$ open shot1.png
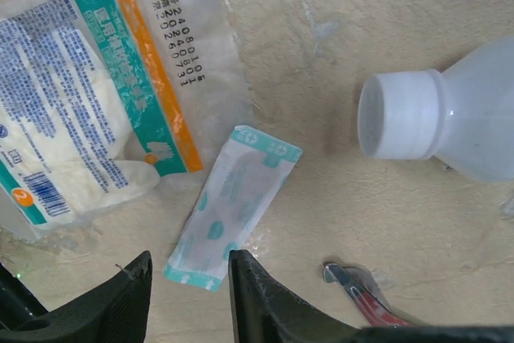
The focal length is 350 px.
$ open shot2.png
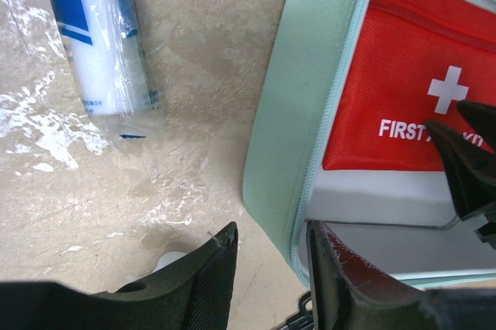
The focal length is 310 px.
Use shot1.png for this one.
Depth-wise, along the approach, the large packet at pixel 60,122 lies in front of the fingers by 4 cm.
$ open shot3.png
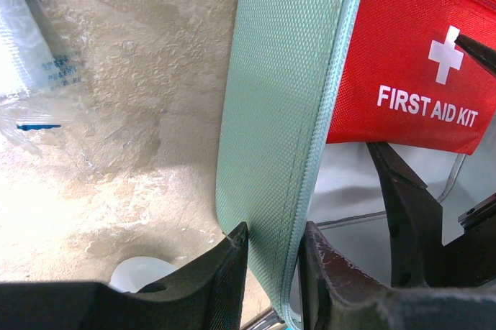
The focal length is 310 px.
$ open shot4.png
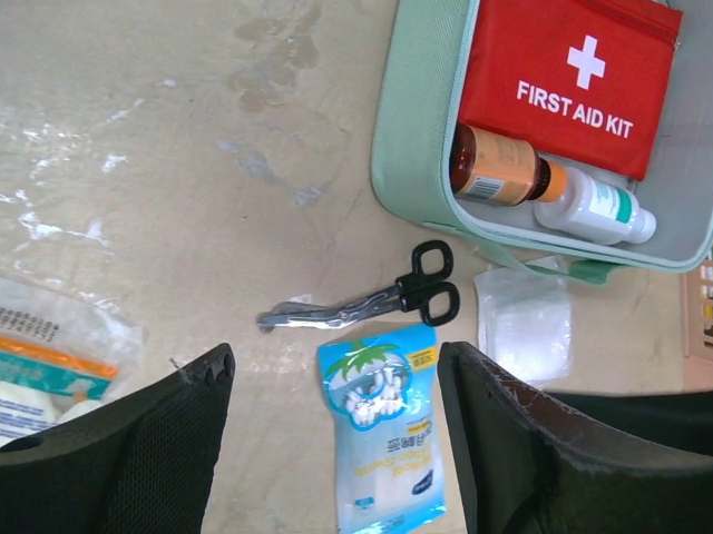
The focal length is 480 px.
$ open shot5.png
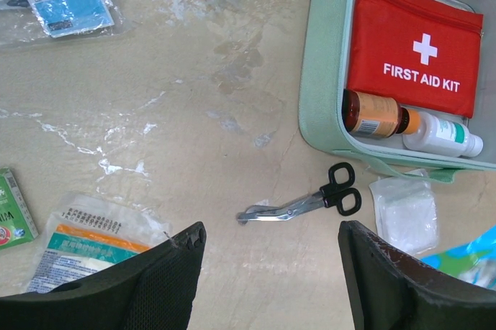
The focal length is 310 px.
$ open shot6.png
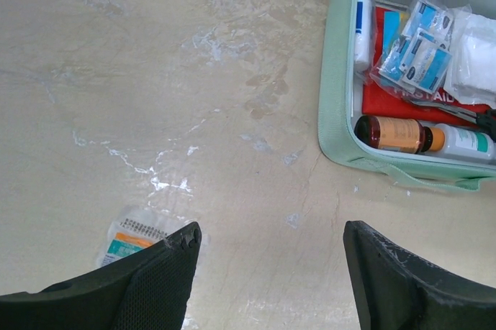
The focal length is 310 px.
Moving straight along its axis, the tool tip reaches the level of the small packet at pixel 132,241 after 8 cm.
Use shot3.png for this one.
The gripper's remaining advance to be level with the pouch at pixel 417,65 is 10 cm.
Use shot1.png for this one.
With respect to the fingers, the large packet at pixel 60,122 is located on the left.
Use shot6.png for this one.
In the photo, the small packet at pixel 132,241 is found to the left of the gripper.
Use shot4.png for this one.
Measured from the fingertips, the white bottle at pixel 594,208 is 25 cm away.
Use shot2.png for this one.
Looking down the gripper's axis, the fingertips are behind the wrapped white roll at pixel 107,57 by 5 cm.
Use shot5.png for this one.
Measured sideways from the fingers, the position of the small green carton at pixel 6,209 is 21 cm left.
